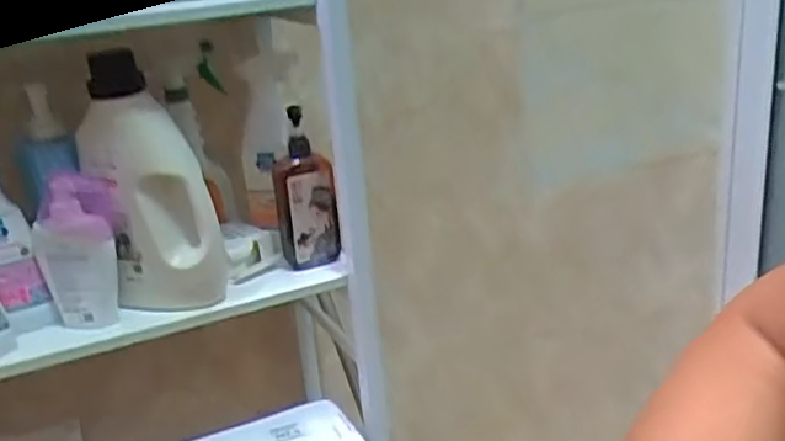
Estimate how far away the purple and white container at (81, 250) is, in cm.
82.9
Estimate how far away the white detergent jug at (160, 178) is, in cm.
84.4
